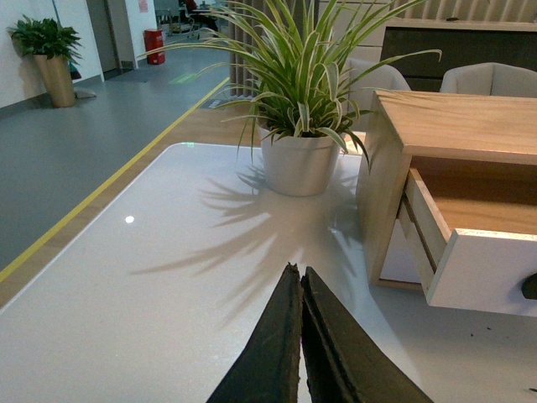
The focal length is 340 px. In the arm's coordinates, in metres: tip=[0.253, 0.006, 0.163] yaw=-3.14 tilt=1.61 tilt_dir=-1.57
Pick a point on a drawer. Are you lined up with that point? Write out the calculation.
Drawer: at (482, 269)
Going straight down, the gripper lands: below the picture
Error right in the picture: about 0.158 m
Error up in the picture: about 0.125 m
Picture right, in the arm's axes = (cos(yaw), sin(yaw)) = (cos(-3.14), sin(-3.14)) = (-1.000, -0.002)
Picture up, in the arm's axes = (-sin(yaw), cos(yaw)) = (0.002, -1.000)
Move = error right * picture right + error up * picture up = 0.158 * (-1.000, -0.002) + 0.125 * (0.002, -1.000) = (-0.158, -0.125) m
New position = tip + move = (0.253, 0.006) + (-0.158, -0.125) = (0.095, -0.119) m
Length of the move = sqrt((-0.158)^2 + (-0.125)^2) = 0.201 m
Lined up (within 0.02 m)? 0.201 >= 0.02, so no
